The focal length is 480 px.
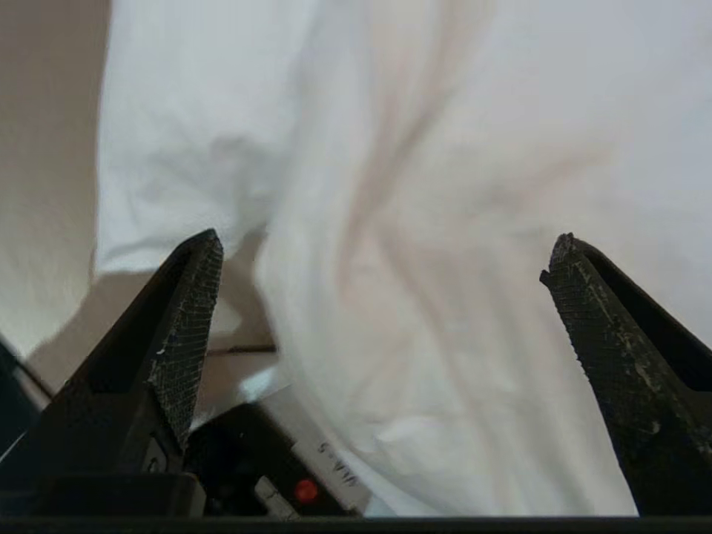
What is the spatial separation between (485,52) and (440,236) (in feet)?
0.38

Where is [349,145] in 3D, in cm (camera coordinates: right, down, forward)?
(-0.3, -6.8, 26.9)

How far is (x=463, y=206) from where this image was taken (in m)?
0.31

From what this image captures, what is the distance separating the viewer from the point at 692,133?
264 millimetres

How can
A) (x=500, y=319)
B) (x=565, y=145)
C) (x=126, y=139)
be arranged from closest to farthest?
(x=565, y=145) → (x=500, y=319) → (x=126, y=139)

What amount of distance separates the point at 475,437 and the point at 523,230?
0.554 feet

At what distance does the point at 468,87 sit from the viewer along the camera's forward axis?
11.72 inches

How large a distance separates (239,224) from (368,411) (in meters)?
0.17

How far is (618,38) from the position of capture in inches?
10.84

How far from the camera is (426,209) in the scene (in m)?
0.32

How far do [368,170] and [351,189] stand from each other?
14 millimetres

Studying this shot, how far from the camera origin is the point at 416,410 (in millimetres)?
354

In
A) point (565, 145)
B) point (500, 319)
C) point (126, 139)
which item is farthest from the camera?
point (126, 139)

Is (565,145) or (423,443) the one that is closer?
(565,145)

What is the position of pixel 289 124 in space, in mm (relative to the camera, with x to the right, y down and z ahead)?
(-45, -97, 324)

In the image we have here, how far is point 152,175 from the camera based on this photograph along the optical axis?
36.1 centimetres

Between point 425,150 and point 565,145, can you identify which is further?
point 425,150

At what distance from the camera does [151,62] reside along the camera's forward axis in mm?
333

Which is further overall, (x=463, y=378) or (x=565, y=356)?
(x=463, y=378)

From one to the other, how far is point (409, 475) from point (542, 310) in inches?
7.00

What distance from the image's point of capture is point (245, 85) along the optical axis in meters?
0.32

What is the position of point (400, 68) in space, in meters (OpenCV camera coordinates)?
(0.026, -0.113, 0.272)

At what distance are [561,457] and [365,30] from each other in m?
0.31
